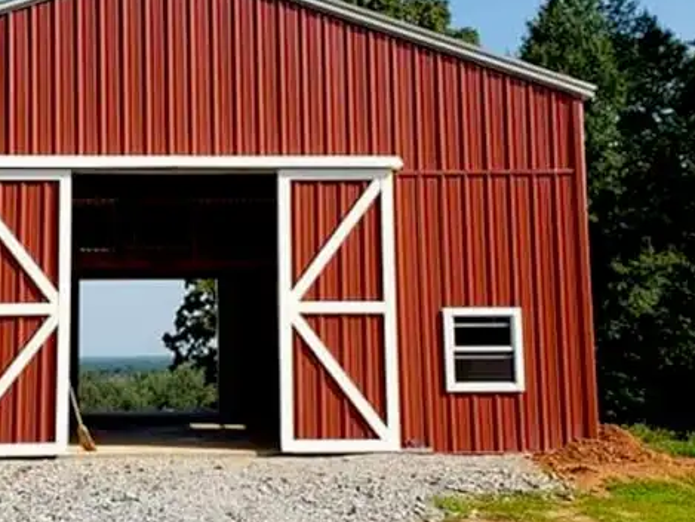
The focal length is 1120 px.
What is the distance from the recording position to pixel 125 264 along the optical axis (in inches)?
679

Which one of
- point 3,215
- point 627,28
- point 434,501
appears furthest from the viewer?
point 627,28

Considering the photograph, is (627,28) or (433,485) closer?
(433,485)

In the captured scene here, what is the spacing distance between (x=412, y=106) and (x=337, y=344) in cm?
331

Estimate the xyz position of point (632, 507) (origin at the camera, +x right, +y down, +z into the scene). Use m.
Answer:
(2.86, 2.50, 12.12)

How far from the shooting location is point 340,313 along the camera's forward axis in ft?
47.5

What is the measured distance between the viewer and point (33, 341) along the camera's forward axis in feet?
45.0

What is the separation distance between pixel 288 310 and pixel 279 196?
4.87ft

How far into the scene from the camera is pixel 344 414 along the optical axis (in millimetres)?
14444

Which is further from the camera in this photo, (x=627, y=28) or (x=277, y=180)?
(x=627, y=28)

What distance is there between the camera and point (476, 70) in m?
15.2

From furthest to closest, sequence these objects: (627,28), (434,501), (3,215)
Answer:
1. (627,28)
2. (3,215)
3. (434,501)

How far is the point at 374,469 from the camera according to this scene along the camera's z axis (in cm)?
1329

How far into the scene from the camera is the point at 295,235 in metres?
14.6

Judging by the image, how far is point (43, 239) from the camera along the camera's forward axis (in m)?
13.9

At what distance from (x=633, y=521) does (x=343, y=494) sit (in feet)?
9.09

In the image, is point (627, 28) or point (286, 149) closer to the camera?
point (286, 149)

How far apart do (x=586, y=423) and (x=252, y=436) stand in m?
4.90

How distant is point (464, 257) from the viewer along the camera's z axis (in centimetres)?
1493

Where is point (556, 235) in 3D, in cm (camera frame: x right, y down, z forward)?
(269, -35, 1513)

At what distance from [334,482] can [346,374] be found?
2282 millimetres

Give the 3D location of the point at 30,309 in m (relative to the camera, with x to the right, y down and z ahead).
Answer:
(-3.97, 0.62, 13.73)

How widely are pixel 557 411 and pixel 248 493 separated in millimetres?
4961
